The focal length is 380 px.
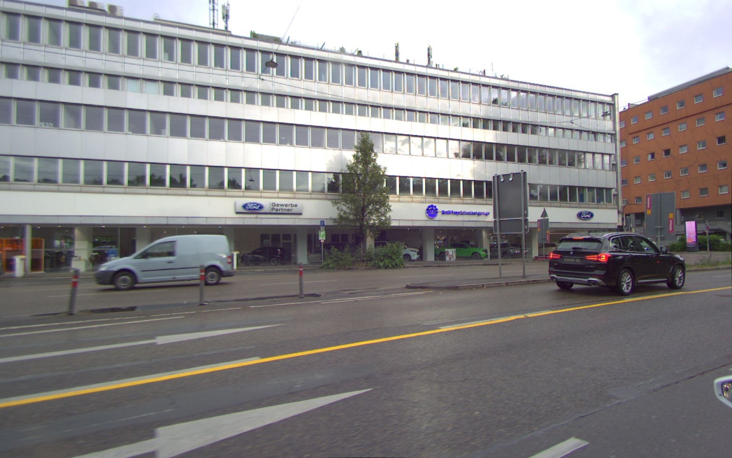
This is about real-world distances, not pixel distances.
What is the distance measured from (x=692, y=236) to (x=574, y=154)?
98.1 feet

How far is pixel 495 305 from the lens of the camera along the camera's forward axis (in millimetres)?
8012

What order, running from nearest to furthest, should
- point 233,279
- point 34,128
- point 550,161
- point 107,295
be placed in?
point 107,295, point 233,279, point 34,128, point 550,161

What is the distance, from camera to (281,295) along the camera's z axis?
32.5 ft

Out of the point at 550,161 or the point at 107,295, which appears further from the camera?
the point at 550,161

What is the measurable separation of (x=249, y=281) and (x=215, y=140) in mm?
16901

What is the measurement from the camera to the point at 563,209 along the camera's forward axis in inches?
1484

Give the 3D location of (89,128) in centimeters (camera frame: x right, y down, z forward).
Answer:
(-1854, -660, 2489)

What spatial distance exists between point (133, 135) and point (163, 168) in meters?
2.76

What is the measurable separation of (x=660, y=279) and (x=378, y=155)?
75.4ft

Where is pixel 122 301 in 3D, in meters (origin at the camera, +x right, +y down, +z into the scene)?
(-6.10, 1.66, 9.32)

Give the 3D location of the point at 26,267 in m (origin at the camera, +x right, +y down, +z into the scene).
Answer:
(-21.39, 2.13, 23.49)

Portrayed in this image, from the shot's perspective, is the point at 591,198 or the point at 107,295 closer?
the point at 107,295

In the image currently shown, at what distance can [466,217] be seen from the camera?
33971 millimetres

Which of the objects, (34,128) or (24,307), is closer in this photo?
(24,307)

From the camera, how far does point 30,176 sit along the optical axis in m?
29.5

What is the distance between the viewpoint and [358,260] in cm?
2710

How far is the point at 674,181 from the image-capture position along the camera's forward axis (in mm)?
68951

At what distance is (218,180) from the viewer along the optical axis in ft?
107

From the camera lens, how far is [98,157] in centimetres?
2505

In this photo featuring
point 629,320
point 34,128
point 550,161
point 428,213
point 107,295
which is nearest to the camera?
point 629,320

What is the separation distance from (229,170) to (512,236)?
39.5m

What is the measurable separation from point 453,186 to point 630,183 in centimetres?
5636
